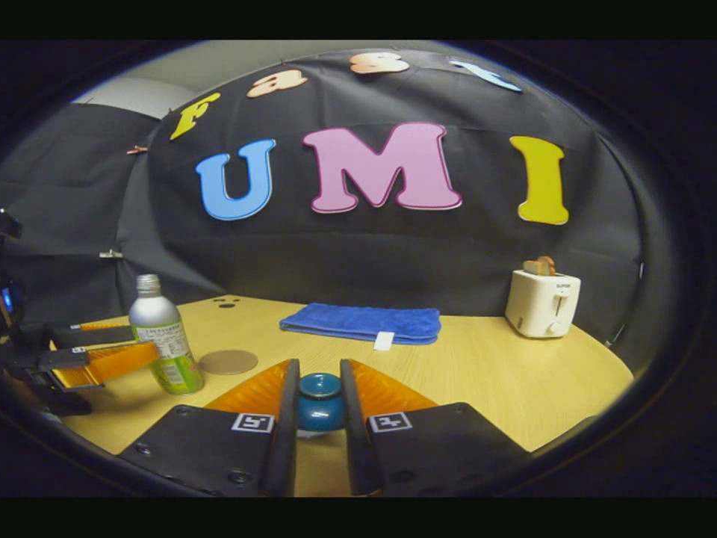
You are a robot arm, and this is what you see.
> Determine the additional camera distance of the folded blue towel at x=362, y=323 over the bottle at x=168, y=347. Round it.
about 31 centimetres
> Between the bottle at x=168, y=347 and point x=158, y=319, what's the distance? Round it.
about 4 centimetres
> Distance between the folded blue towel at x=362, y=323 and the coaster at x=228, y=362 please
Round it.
about 28 centimetres
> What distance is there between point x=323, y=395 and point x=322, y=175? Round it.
about 49 centimetres
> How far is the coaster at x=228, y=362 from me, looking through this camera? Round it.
about 28 centimetres
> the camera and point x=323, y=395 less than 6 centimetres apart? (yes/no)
no
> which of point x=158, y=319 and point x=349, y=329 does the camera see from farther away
point x=349, y=329
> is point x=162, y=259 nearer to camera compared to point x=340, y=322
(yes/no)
no
